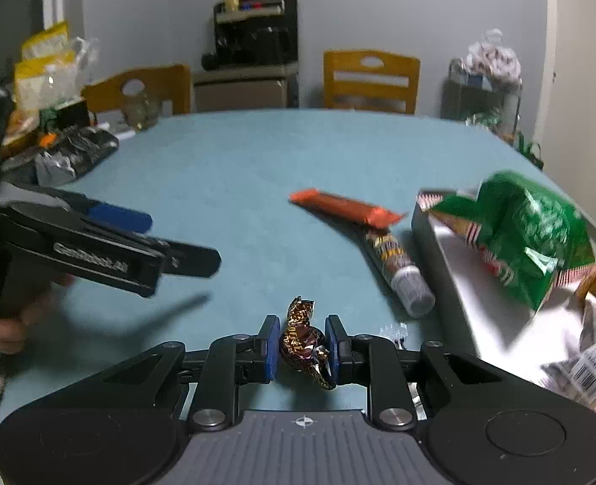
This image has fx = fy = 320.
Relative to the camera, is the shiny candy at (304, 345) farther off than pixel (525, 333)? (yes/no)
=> No.
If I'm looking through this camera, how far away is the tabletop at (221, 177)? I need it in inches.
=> Approx. 15.1 in.
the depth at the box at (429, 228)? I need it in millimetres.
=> Approx. 210 mm.
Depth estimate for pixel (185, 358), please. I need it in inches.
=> Approx. 3.6 in.
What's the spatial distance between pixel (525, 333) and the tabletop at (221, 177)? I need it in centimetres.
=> Approx. 35.9 cm.
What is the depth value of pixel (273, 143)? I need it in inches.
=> Approx. 19.3 in.
